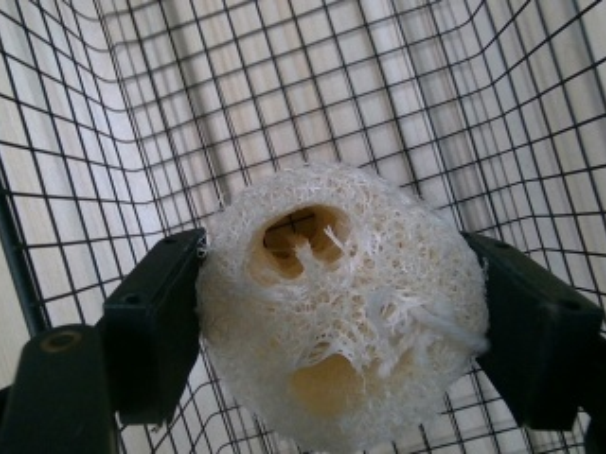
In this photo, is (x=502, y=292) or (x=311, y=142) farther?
(x=311, y=142)

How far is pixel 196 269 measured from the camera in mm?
85

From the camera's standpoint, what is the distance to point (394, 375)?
3.10 inches

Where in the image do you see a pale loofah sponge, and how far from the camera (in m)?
(343,303), 0.078 m

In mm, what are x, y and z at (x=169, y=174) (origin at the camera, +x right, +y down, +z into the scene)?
(-55, -22, 169)

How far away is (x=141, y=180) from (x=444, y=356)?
0.138 meters

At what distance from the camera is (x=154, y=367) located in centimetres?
6.8

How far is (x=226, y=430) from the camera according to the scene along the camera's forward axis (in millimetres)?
170

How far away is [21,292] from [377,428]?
81 millimetres

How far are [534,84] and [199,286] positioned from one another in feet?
0.487

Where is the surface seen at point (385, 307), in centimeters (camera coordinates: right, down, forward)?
(1.5, 1.5, 7.8)

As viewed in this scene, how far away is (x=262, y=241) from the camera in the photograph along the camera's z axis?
0.086 metres

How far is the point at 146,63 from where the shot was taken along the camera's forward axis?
168 mm

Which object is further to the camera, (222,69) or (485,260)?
(222,69)

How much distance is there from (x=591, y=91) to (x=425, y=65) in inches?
2.48

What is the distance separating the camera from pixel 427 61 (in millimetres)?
163

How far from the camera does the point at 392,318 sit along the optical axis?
0.256 ft
